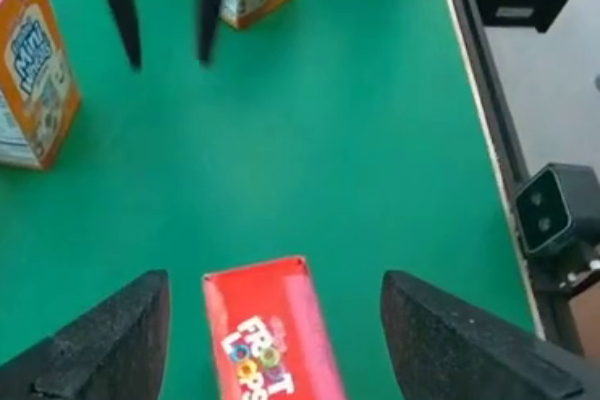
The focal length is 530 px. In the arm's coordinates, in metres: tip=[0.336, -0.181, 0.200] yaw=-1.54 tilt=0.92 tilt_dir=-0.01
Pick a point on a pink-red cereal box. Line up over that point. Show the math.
Pink-red cereal box: pixel (272, 366)
Where the gripper would land: (248, 386)
Gap right in the picture ≈ 0.008 m
Gap up in the picture ≈ 0.007 m
Picture right, in the arm's axes = (cos(yaw), sin(yaw)) = (cos(-1.54), sin(-1.54)) = (0.031, -1.000)
Picture up, in the arm's axes = (-sin(yaw), cos(yaw)) = (1.000, 0.031)
Move = gap right * picture right + gap up * picture up = 0.008 * (0.031, -1.000) + 0.007 * (1.000, 0.031) = (0.007, -0.008) m
Goal = tip + move = (0.336, -0.181) + (0.007, -0.008) = (0.343, -0.189) m
Length of the move = sqrt(0.007^2 + (-0.008)^2) = 0.011 m
Lined up already (within 0.02 m)? 0.011 < 0.02, so yes
